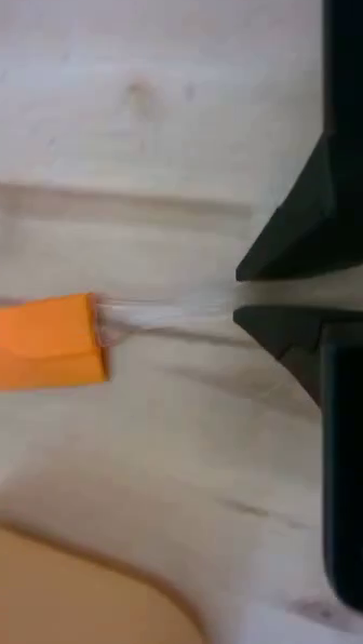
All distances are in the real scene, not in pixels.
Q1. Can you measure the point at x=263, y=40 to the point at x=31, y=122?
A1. 8.1 cm.

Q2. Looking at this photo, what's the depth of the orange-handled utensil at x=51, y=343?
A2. 11.9 cm.

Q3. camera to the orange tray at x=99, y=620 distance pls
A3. 9.8 cm.

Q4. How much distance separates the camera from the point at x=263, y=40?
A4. 10.7 cm.

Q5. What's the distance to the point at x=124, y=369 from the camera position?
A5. 11.9 cm.

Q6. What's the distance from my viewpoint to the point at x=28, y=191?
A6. 12.5 cm.

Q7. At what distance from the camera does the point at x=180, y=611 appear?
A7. 11.4 cm.

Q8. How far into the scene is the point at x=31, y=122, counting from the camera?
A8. 12.4 cm.

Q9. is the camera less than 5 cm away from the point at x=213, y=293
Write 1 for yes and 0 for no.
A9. 0

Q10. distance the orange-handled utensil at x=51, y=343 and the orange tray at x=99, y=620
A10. 8.3 cm.

